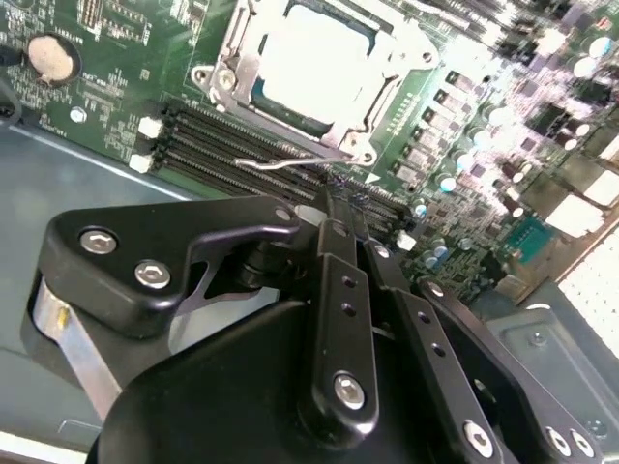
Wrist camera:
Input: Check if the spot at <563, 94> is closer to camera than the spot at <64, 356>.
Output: no
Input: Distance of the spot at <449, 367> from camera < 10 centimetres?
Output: yes
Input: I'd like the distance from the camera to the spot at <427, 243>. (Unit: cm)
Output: approx. 23.4 centimetres
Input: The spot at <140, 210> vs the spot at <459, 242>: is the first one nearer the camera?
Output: yes
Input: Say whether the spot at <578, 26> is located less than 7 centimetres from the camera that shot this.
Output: no
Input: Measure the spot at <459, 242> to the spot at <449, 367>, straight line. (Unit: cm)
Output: approx. 16.8 centimetres
